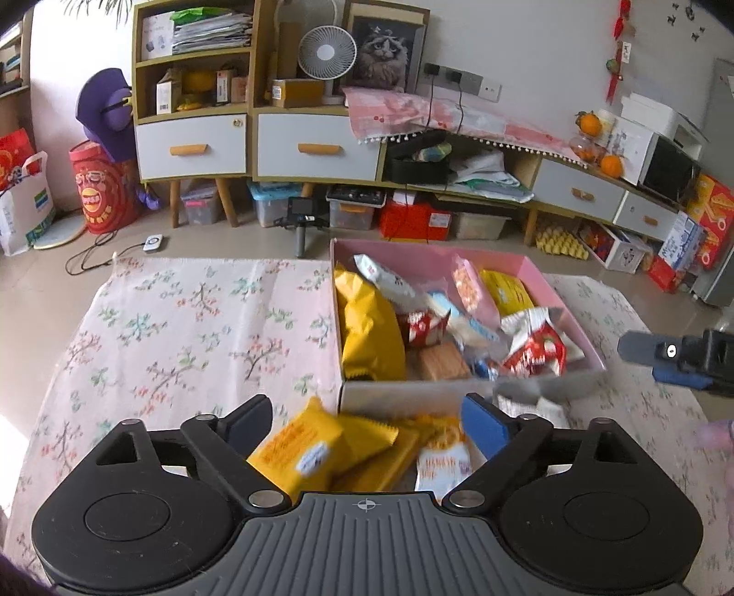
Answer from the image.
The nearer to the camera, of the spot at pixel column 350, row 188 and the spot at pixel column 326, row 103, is the spot at pixel column 326, row 103.
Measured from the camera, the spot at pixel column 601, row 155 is 1.069 m away.
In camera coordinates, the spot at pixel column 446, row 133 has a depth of 0.893 m.
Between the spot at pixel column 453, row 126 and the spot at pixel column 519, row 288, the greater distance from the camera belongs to the spot at pixel column 453, row 126.
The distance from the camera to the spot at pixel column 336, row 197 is 1.004 m.
